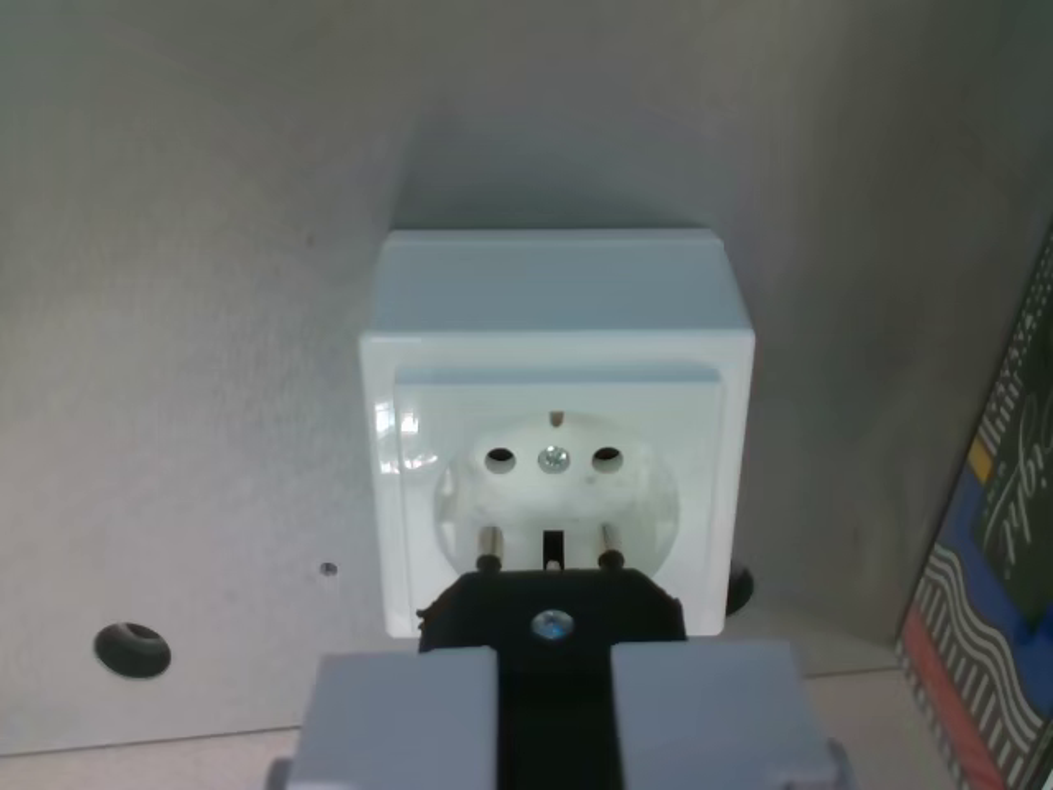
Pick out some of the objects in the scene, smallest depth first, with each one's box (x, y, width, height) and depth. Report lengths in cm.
- white power socket: [360, 230, 394, 407]; 15.1 cm
- colorful printed box: [898, 230, 155, 560]; 19.9 cm

